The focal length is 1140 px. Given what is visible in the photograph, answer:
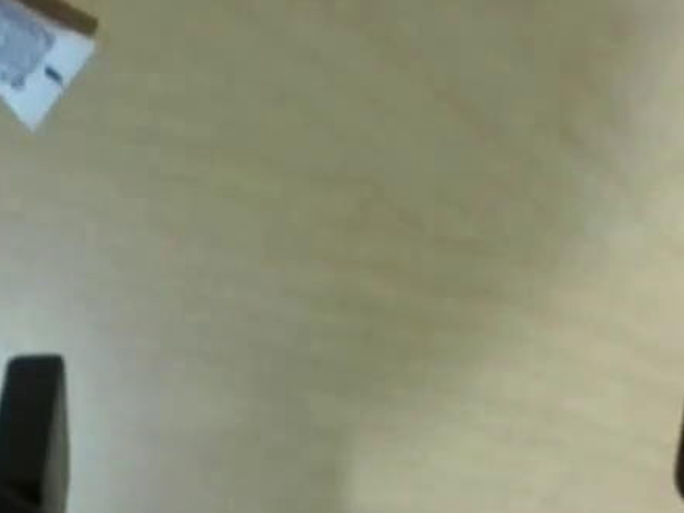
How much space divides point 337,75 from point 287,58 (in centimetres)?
1.3

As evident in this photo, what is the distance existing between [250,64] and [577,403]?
0.134m

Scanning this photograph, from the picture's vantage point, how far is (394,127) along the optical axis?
11.59 inches

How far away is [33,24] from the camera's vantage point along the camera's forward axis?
261 millimetres

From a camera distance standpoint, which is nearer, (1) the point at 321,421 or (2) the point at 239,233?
(2) the point at 239,233

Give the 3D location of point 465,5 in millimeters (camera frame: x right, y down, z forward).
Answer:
(29, -61, 287)

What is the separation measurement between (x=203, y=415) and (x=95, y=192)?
0.232 feet

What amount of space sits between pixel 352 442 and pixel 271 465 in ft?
0.078

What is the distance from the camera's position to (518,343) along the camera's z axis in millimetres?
323

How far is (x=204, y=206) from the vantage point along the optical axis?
11.51 inches

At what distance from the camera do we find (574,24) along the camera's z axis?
293 millimetres

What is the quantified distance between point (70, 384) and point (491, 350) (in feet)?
0.378

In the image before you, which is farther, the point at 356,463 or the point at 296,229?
the point at 356,463

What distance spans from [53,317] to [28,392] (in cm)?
16.2

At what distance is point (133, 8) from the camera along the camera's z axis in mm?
272

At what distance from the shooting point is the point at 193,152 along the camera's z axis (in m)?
0.287

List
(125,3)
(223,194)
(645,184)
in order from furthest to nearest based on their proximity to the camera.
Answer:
(645,184) → (223,194) → (125,3)

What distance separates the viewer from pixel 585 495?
0.345m

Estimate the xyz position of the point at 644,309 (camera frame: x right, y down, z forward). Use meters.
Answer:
(0.080, 0.015, 0.326)

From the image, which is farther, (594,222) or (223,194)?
(594,222)

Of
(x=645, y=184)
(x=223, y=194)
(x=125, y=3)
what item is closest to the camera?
(x=125, y=3)

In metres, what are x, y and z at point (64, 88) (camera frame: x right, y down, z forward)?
(-0.067, -0.041, 0.271)

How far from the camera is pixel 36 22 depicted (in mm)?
262
